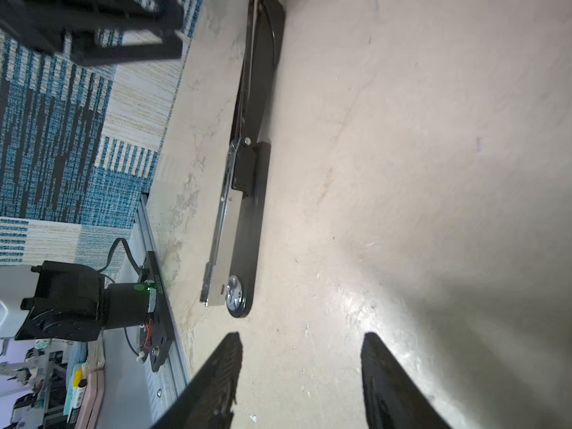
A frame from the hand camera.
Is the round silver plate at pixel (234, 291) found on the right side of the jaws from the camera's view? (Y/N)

N

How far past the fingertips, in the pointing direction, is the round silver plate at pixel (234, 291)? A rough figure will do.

About 4 inches

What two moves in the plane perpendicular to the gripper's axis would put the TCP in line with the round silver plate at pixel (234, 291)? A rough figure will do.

2 inches to the left; 3 inches down

